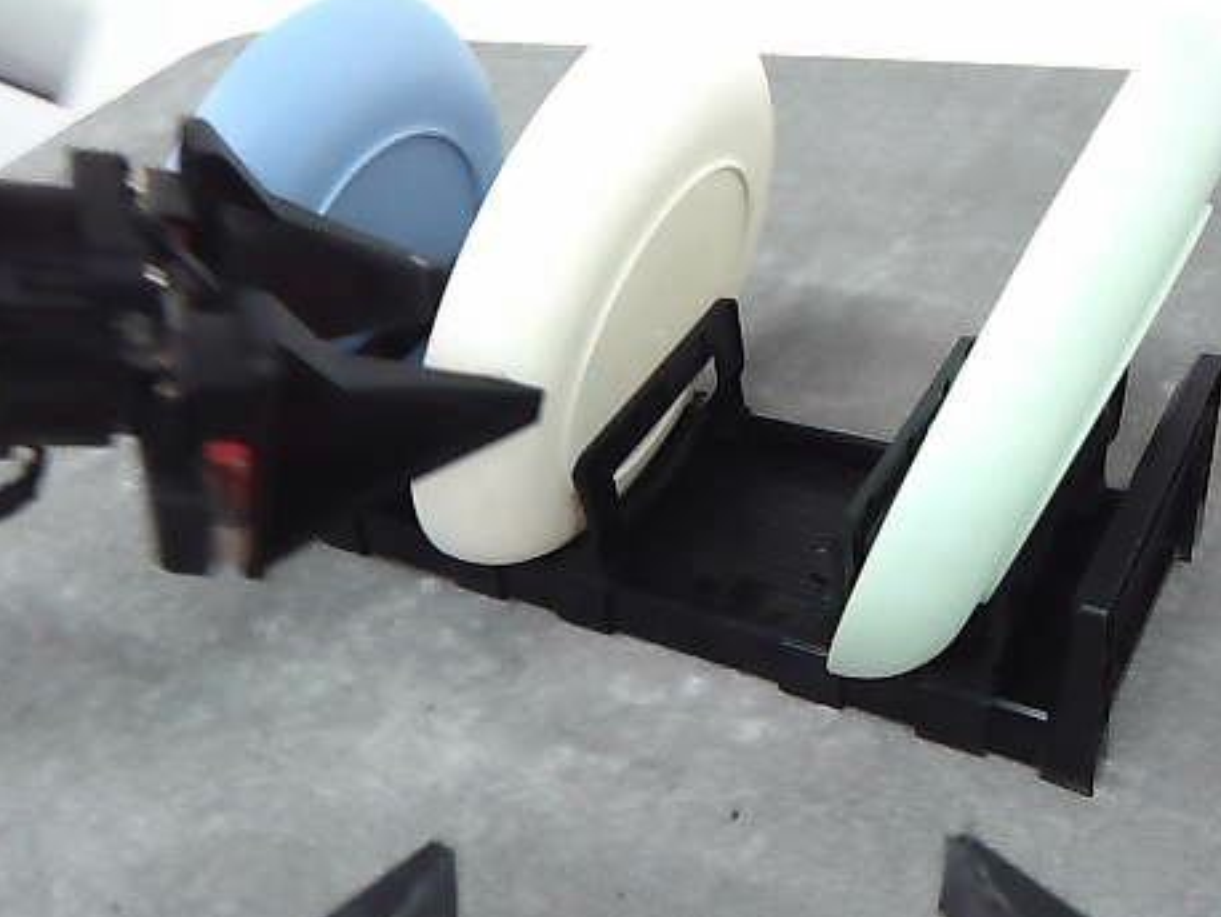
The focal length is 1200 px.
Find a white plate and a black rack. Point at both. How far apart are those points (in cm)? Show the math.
White plate: at (622, 214), depth ≈ 33.7 cm
Black rack: at (729, 569), depth ≈ 44.8 cm
Gap across the image ≈ 10.3 cm
Depth gap = 44.8 - 33.7 = 11.1 cm
Total distance = sqrt(gap across the image^2 + depth gap^2) = sqrt(10.3^2 + 11.1^2) = 15.1 cm
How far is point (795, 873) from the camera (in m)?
0.360
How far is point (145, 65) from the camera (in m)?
1.008
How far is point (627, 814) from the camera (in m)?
0.385
